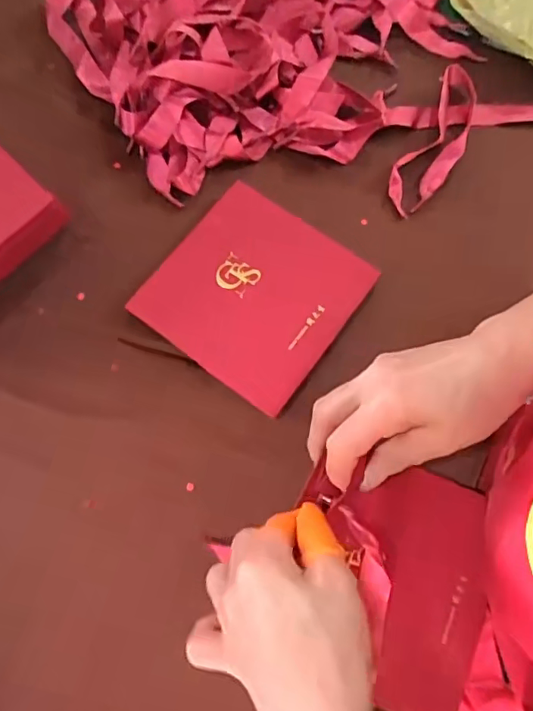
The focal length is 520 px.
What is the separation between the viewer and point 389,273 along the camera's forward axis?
0.426 meters

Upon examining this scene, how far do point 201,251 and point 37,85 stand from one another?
0.239 meters

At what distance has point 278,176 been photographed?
433mm

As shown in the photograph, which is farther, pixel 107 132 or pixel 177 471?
pixel 107 132

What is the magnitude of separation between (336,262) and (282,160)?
4.33 inches

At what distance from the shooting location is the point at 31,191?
0.367 meters

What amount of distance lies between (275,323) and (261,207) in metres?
0.098

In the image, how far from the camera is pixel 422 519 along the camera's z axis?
33.9 centimetres

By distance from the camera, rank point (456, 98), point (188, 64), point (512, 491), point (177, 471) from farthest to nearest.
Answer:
point (456, 98), point (188, 64), point (177, 471), point (512, 491)

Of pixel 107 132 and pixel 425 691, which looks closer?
pixel 425 691

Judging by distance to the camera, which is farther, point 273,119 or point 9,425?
point 273,119

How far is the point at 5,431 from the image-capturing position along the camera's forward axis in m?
0.385

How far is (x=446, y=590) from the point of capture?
0.333m

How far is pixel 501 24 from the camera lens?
453 millimetres

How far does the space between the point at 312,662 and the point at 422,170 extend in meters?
0.367

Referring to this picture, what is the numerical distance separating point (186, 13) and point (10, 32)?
0.180 metres

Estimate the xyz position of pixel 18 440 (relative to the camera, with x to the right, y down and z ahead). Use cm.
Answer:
(-17.8, 6.1, 38.3)

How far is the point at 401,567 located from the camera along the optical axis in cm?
33.5

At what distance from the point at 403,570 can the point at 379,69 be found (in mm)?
424

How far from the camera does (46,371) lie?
39.8 cm

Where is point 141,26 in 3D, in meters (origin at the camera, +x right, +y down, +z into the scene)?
(-0.108, -0.286, 0.448)

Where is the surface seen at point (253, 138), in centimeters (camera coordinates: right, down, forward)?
(-1.1, -18.6, 44.3)

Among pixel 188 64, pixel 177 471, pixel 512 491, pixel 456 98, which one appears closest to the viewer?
pixel 512 491
